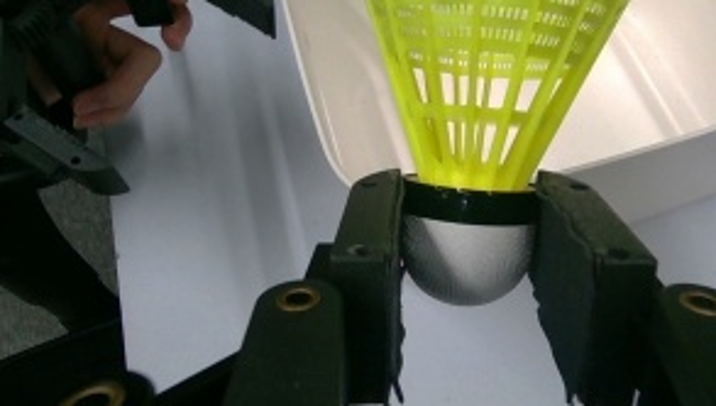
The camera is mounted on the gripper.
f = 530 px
Between the bin at (683,40) and the silver cap at (465,258), the one closer to the camera is the silver cap.
In the depth comparison of the surface at (348,45) and the surface at (167,57), the closer one is the surface at (348,45).
A string stretched from the silver cap at (465,258) to the surface at (499,343) would measure 244 mm.
Looking through the camera, the surface at (336,199) is about 354 mm away.
The distance from the surface at (167,57) to the bin at (683,40) is 372 mm.
Looking through the camera, the surface at (311,191) is about 357 mm away.
The image puts the surface at (685,47) at a depth of 335 mm.
The range from the camera to the surface at (499,343) is 307 mm.
